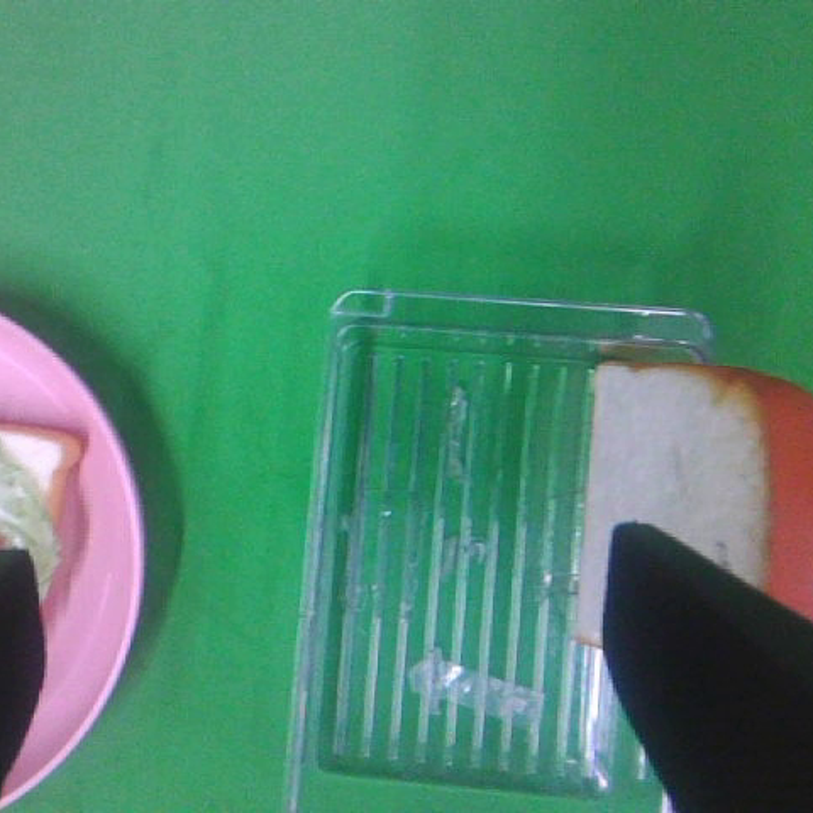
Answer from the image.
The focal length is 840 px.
The axial distance from the jaws to the bread slice located at x=718, y=456 is eleven centimetres.
With respect to the gripper tips, the lateral displacement of the bread slice located at x=718, y=456 is eleven centimetres to the right.
